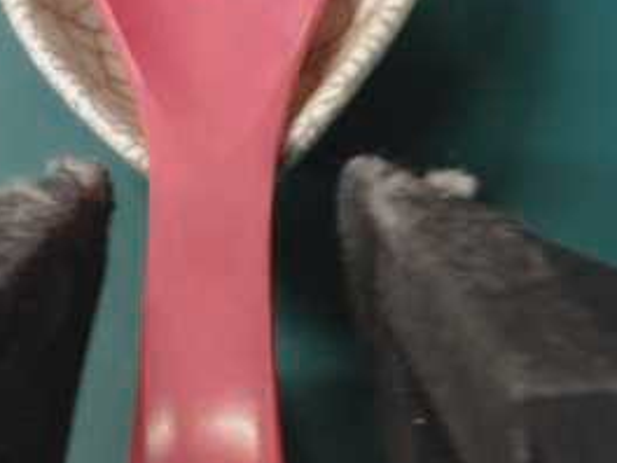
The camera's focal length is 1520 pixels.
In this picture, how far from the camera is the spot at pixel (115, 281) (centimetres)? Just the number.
19.6

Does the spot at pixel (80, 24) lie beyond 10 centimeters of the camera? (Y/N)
Y

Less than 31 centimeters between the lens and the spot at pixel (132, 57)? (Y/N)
Y

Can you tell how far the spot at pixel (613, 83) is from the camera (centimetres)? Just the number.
20.6

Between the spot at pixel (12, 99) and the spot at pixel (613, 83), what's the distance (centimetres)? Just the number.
8.3

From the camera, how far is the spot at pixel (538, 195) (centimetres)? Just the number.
19.8

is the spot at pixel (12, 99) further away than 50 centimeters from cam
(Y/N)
N

